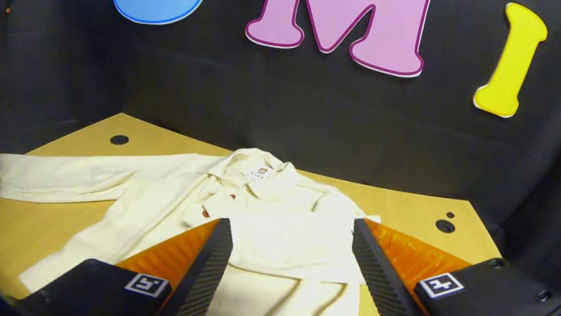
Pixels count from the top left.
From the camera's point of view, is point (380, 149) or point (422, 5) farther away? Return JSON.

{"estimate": "point (380, 149)"}

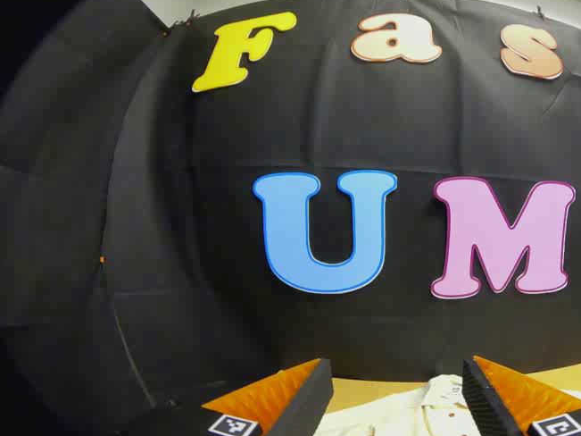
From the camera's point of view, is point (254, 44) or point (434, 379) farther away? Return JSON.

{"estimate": "point (254, 44)"}

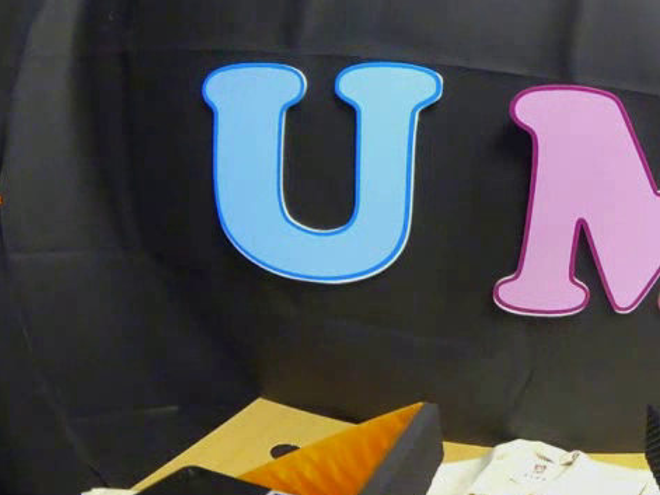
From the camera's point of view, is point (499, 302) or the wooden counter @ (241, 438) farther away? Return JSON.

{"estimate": "wooden counter @ (241, 438)"}

